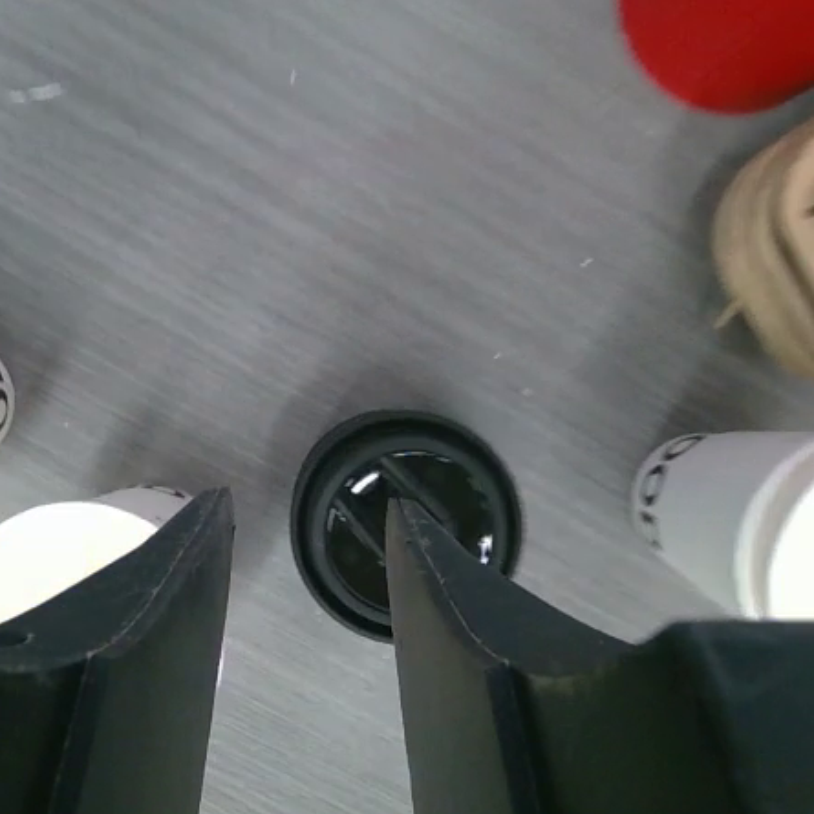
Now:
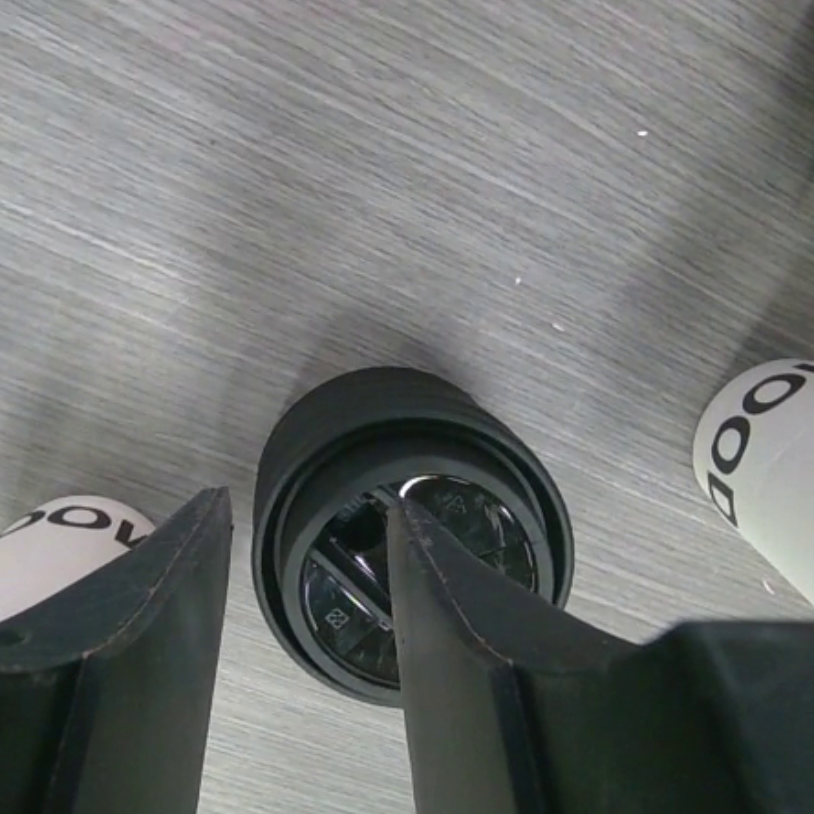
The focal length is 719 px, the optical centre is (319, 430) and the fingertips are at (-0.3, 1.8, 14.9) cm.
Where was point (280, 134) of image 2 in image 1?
[338, 242]
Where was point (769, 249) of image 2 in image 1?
[680, 351]
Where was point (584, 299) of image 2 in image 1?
[546, 374]
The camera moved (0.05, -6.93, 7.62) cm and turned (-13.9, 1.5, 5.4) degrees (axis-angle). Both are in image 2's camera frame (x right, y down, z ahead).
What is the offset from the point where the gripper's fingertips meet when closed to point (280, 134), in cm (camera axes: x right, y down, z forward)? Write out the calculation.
Match in image 1: (338, 242)
Lens distortion: small
Without the rotation = (338, 242) rotated by (13.9, -1.5, -5.4) degrees = (292, 39)
Shift in y = 39 - 134 = -95 px
Pixels from centre = 39 - 430 = -391 px
Depth = (focal length * move down - pixels from centre * move ahead) / shift = (719 * (-6.93) - (-391) * 7.62) / (-95) = (-4982.67 - (-2979.42)) / (-95) = -2003.25 / (-95) = 21.1 cm
Right of the camera = (x - centre x) * depth / focal length = (280 - 319) * 21.1 / 719 = -1.1 cm
Down from the camera = (y - centre y) * depth / focal length = (134 - 430) * 21.1 / 719 = -8.7 cm
From the fingertips = (right, down, depth) - fingertips = (-1.1, -8.7, 21.1) - (-0.3, 1.8, 14.9) = (-0.8, -10.5, 6.2) cm
Between the fingers? no
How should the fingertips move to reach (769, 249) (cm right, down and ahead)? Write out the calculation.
Match in image 1: (680, 351)
Lens distortion: small
Without the rotation = (680, 351) rotated by (13.9, -1.5, -5.4) degrees = (661, 133)
Shift in y = 133 - 249 = -116 px
Pixels from centre = 133 - 430 = -297 px
Depth = (focal length * move down - pixels from centre * move ahead) / shift = (719 * (-6.93) - (-297) * 7.62) / (-116) = (-4982.67 - (-2263.14)) / (-116) = -2719.53 / (-116) = 23.4 cm
Right of the camera ~ 14.8 cm
Down from the camera ~ -6.0 cm
From the fingertips = (right, down, depth) - fingertips = (14.8, -6.0, 23.4) - (-0.3, 1.8, 14.9) = (15.1, -7.8, 8.5) cm
Between the fingers? no
